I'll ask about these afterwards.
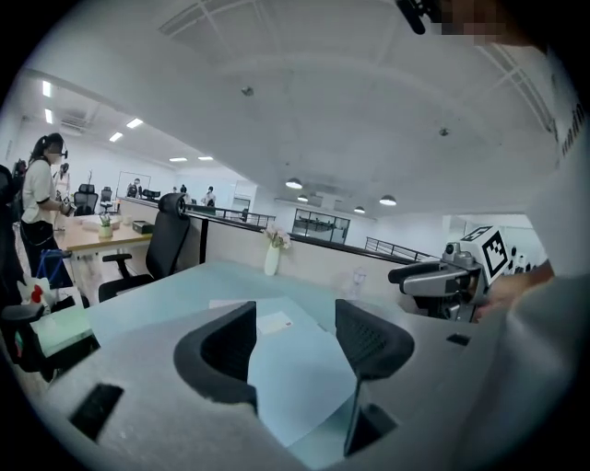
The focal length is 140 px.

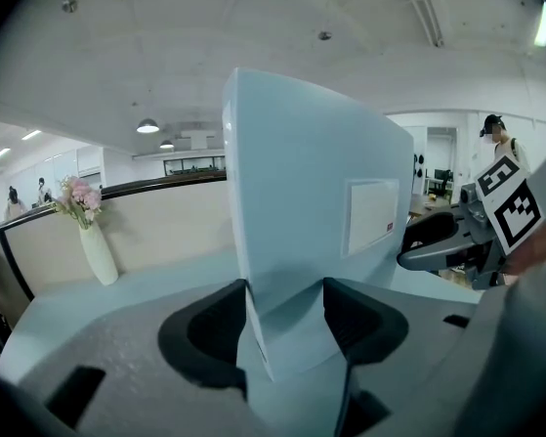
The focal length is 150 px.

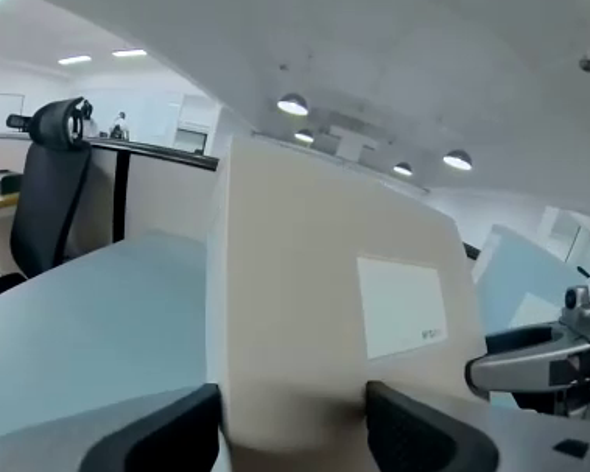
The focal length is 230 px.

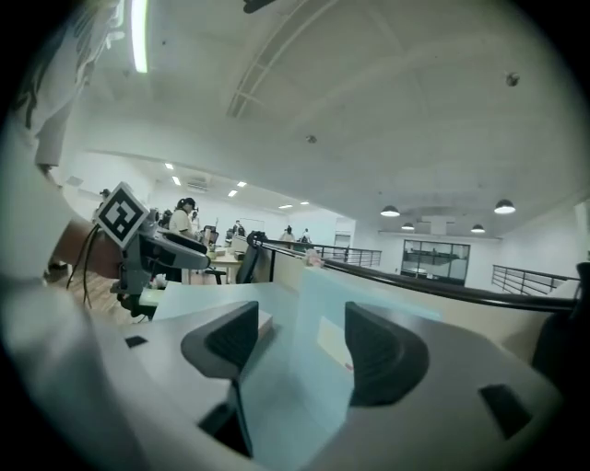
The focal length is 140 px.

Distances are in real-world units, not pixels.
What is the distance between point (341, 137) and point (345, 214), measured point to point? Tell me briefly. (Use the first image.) approx 4.73 m
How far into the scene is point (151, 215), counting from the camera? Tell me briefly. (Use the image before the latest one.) Approximately 0.74 m.
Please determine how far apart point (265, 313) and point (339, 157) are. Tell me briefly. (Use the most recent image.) It comes to 3.86 m.
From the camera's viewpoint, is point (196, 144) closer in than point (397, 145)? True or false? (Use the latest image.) True.
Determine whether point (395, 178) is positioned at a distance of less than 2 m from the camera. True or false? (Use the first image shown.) False.
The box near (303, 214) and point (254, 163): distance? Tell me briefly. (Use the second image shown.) Estimated: 0.04 m.
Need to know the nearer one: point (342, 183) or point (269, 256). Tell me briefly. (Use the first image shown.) Going with point (269, 256).
